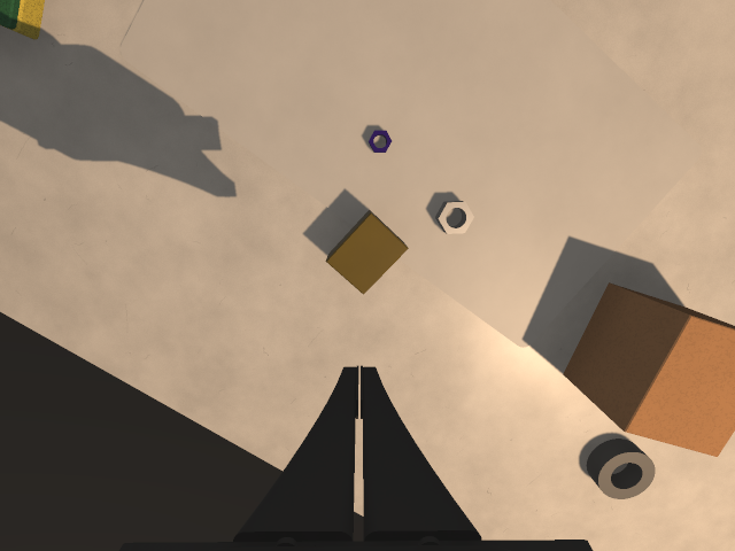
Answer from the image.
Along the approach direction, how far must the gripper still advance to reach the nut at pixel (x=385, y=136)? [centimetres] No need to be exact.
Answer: 16
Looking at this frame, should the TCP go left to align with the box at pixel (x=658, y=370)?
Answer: no
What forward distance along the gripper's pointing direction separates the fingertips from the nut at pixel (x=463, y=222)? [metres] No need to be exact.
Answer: 0.15
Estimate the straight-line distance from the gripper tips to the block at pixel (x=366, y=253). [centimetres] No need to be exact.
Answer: 12
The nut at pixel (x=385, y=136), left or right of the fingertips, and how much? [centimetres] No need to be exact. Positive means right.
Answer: +2
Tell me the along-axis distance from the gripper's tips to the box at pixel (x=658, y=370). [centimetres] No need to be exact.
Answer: 7
